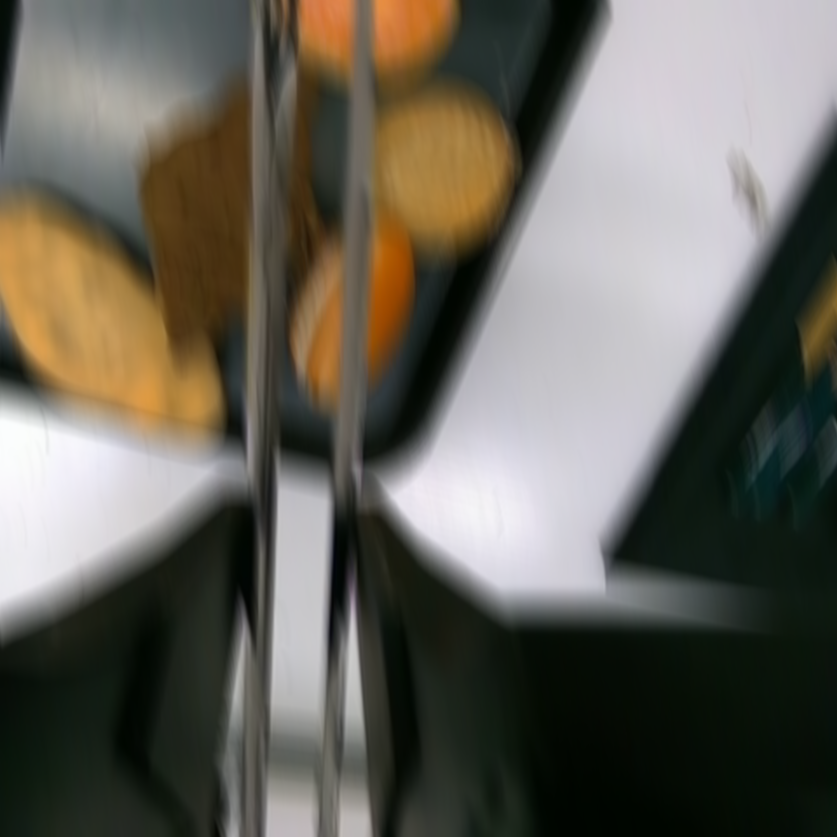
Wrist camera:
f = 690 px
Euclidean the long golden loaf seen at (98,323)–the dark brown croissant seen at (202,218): 6.8 centimeters
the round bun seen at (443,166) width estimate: 5.8 centimeters
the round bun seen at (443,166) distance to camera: 27.7 centimeters
